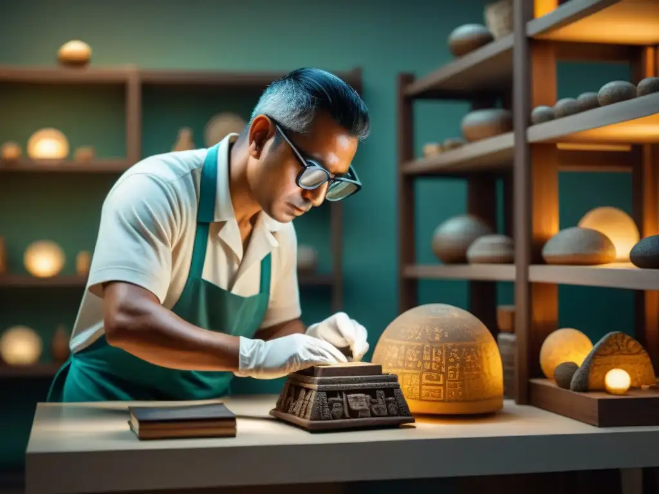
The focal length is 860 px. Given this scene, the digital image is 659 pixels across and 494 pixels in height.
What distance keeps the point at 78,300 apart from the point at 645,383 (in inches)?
123

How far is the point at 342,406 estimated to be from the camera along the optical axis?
1.71 meters

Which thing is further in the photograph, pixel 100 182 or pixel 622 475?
pixel 100 182

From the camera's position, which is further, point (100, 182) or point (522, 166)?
point (100, 182)

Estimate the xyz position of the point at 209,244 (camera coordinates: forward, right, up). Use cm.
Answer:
(214, -30, 1)

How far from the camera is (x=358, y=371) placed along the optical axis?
1761mm

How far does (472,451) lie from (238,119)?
292 cm

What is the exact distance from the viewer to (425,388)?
185 centimetres

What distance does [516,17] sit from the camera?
7.61 feet

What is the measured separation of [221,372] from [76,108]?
2.53 metres

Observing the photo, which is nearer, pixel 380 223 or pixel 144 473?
pixel 144 473

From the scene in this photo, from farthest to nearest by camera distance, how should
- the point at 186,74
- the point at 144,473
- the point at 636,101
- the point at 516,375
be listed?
1. the point at 186,74
2. the point at 516,375
3. the point at 636,101
4. the point at 144,473

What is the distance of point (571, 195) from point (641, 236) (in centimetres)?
209

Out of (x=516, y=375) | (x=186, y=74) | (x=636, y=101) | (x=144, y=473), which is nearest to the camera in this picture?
(x=144, y=473)

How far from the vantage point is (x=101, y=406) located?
2.08 m

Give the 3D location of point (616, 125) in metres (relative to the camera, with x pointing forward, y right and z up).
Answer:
(2.02, 0.67, 0.28)

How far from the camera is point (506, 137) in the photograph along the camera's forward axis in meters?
2.57

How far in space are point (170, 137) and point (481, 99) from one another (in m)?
1.66

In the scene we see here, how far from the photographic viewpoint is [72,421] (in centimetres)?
184

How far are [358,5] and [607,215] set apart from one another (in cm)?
252

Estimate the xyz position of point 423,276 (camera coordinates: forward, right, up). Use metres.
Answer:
(3.73, 0.41, -0.13)

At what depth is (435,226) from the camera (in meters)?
4.61

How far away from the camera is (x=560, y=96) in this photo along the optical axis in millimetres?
4586
